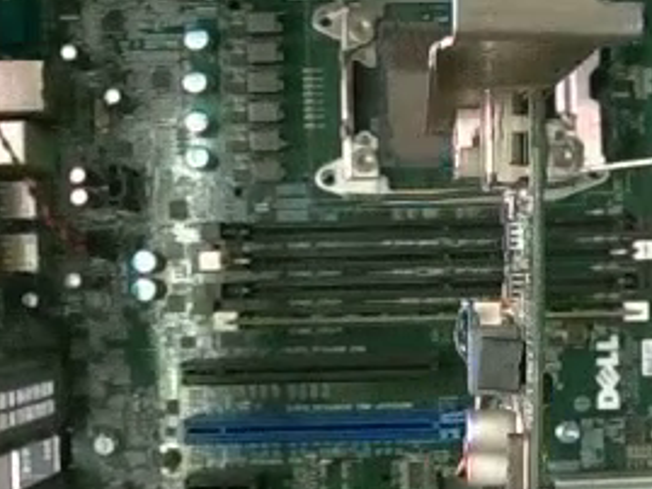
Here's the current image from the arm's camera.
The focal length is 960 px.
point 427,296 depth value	33.5 centimeters.
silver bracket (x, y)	524,15
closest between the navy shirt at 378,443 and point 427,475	Navy shirt not found.
